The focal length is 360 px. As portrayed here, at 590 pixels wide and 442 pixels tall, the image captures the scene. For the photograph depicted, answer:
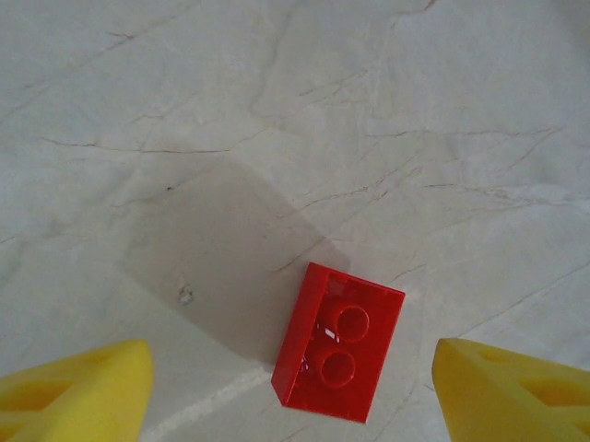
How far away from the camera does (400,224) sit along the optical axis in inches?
6.03

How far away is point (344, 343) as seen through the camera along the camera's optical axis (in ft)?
0.43

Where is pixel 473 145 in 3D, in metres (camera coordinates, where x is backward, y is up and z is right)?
(-0.163, 0.035, 0.083)

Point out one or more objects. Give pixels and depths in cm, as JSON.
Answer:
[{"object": "bench", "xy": [184, 110], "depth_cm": 13.0}, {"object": "red lego", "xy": [339, 354], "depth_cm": 12.5}]

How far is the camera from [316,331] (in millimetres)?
129

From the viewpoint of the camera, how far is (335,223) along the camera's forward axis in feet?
0.48

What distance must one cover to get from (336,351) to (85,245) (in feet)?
0.30

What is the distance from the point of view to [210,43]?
0.13 meters

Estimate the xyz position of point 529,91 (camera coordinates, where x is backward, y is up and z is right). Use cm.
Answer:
(-17.1, 6.2, 11.5)

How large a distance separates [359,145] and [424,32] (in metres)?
0.06

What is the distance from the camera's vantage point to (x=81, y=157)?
0.399 ft

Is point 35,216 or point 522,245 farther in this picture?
point 522,245

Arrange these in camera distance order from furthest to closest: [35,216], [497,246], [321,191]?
[497,246], [321,191], [35,216]

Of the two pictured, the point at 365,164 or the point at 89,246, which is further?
the point at 365,164

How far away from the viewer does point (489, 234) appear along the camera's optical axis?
16.5 cm

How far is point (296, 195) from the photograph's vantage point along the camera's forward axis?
14.1 cm

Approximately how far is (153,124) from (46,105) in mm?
34

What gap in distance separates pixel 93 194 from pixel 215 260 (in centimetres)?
4.7
